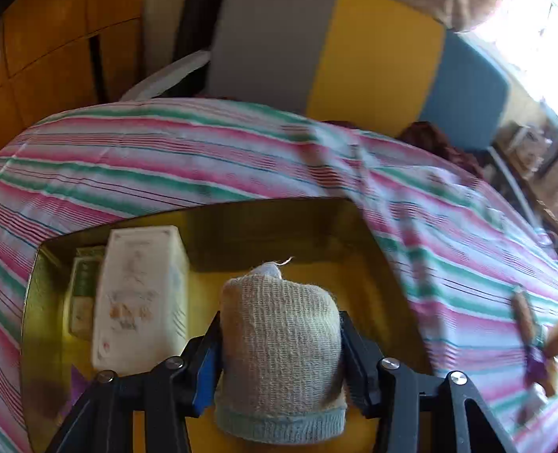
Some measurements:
Q: How much distance separates the camera from the open yellow box @ (x=370, y=260)?
Options: 7.1 cm | 11.5 cm | 18.6 cm
A: 18.6 cm
Q: How much distance separates the camera from the rolled knit sock @ (x=281, y=338)?
Options: 13.0 cm | 8.5 cm
A: 8.5 cm
Q: How much distance separates the camera from the white carton @ (x=140, y=291)?
Options: 46.9 cm | 23.8 cm | 12.1 cm
A: 12.1 cm
